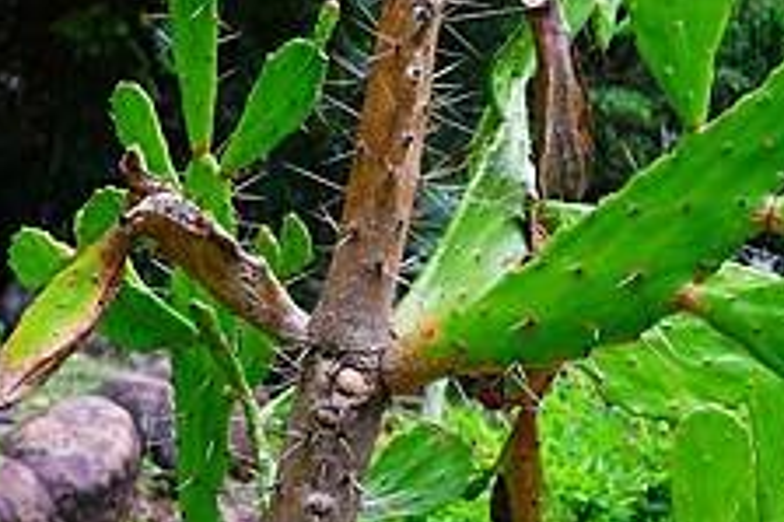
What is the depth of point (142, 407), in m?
3.311
